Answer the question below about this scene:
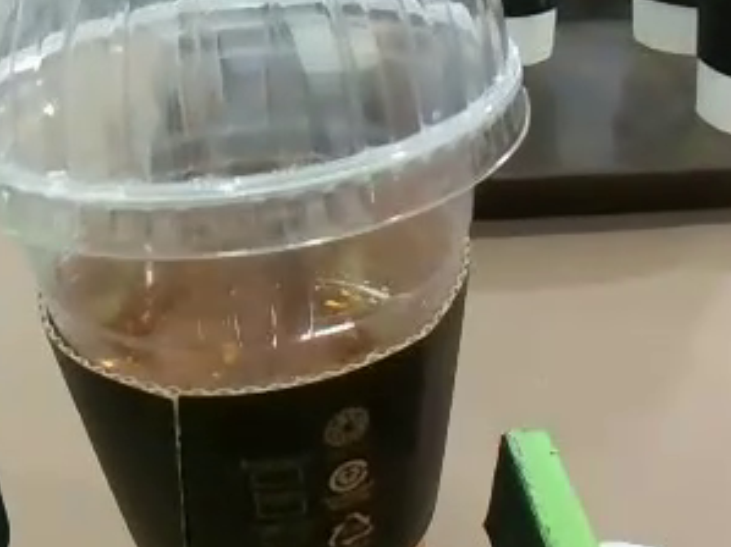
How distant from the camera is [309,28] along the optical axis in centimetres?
10.3

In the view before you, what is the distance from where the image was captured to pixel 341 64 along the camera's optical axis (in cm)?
10.4

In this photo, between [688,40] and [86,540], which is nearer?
[86,540]

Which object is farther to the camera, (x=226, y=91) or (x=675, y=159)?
(x=675, y=159)

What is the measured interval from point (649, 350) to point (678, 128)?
180 millimetres

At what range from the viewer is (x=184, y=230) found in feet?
0.331

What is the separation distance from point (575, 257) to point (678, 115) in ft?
0.490

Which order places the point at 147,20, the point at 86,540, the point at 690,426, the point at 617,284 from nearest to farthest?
the point at 147,20
the point at 86,540
the point at 690,426
the point at 617,284

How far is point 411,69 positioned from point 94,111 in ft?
0.130

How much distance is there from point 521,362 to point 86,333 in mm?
202

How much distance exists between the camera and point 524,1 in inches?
18.97

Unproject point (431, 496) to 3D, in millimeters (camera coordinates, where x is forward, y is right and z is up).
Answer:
(171, 14, -44)

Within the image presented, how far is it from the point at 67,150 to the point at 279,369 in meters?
0.042

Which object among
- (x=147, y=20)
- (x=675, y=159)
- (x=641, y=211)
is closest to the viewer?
(x=147, y=20)

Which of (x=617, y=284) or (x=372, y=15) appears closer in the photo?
(x=372, y=15)

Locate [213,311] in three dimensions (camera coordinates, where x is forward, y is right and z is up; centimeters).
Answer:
(11.4, -2.0, -0.5)

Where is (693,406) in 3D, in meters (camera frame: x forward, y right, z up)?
(0.277, 0.108, -0.045)

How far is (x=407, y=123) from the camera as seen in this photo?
0.108 metres

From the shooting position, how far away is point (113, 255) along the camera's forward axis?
103mm

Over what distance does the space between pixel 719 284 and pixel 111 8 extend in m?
0.289

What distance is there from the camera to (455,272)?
5.27 inches

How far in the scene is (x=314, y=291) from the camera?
114 mm

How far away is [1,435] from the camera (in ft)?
0.902
